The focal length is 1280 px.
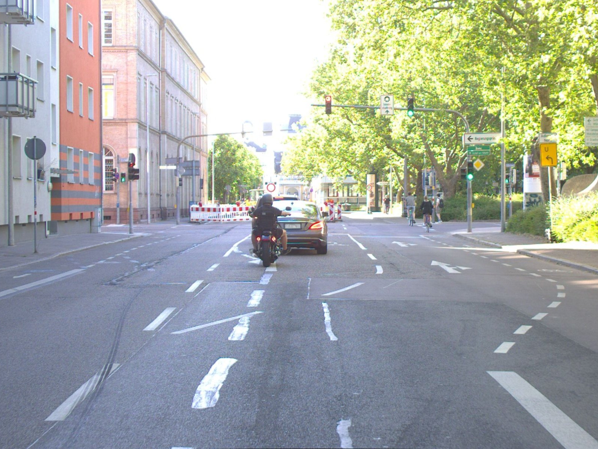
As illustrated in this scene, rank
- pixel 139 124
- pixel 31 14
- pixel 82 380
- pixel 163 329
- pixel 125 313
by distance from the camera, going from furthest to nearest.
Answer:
pixel 139 124
pixel 31 14
pixel 125 313
pixel 163 329
pixel 82 380

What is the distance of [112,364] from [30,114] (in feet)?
89.9

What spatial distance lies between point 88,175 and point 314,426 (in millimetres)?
43435

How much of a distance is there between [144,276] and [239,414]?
54.9ft

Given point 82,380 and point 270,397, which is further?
point 82,380

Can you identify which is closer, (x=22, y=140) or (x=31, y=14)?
(x=31, y=14)

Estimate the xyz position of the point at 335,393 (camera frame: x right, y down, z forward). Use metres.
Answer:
(0.29, 1.35, 10.34)

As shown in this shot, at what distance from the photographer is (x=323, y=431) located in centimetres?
853

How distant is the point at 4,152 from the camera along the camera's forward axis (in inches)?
1498

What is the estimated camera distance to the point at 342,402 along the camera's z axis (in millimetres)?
9839

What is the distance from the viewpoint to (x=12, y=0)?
35.7m

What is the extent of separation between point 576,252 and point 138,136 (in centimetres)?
4403

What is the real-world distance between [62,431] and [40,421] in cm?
40

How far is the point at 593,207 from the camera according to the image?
39.6 metres

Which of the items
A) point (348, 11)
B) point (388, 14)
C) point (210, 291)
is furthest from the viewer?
point (348, 11)

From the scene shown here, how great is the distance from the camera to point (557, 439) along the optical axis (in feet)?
26.9

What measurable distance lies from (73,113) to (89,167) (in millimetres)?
3823

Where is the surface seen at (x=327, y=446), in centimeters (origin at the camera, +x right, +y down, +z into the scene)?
(18, 137, 800)

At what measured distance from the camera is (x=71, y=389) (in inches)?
404

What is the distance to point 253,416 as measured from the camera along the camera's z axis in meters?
8.98

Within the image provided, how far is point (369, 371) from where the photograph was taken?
1131cm

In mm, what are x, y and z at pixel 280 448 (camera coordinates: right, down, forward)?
(-116, 1373, 7900)

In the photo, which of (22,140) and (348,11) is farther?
(348,11)
